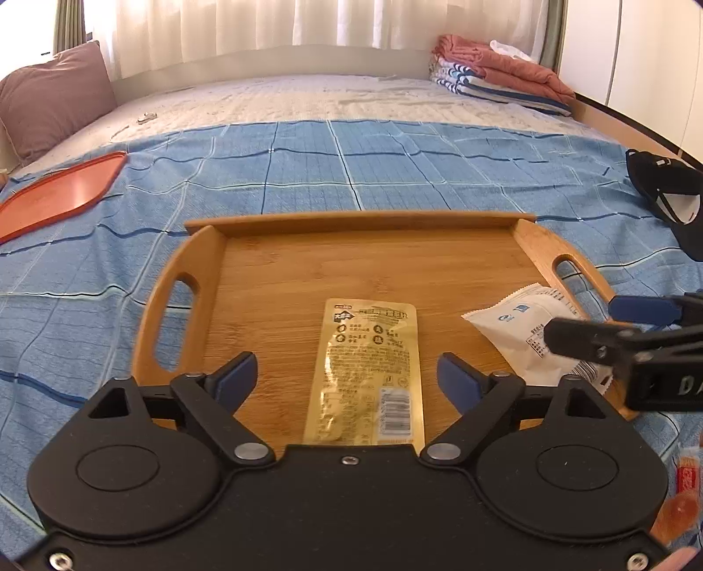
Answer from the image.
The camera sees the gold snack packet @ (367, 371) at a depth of 193 mm.
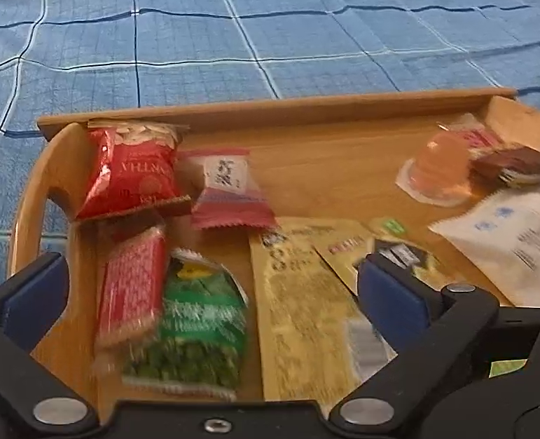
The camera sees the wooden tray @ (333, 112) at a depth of 371 mm.
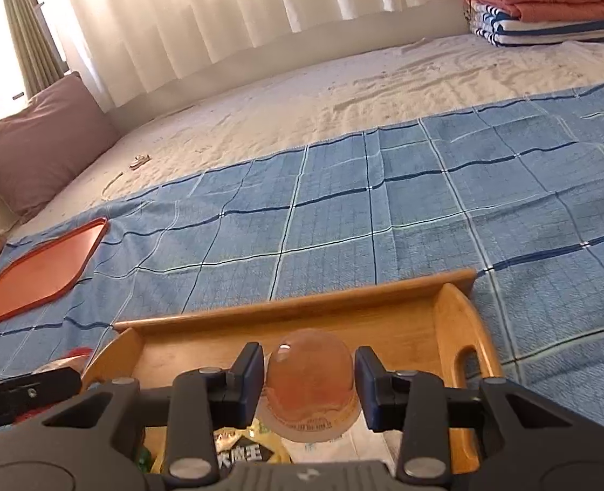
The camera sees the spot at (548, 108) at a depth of 565 mm.
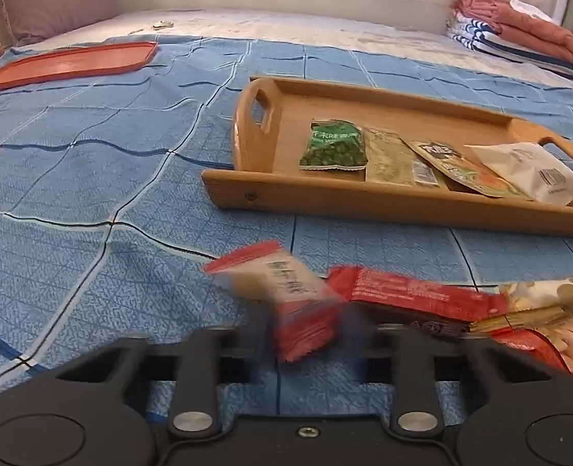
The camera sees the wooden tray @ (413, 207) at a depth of 247 mm.
